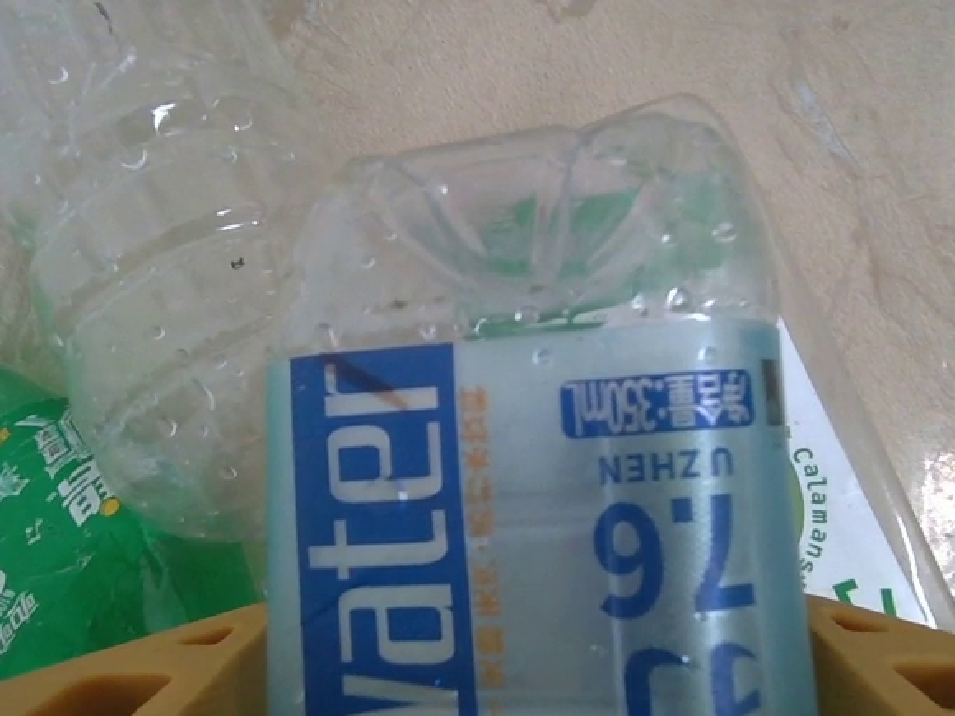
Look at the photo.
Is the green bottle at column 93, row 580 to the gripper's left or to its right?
My answer: left.
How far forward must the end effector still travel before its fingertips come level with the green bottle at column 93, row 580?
2.2 centimetres ahead.
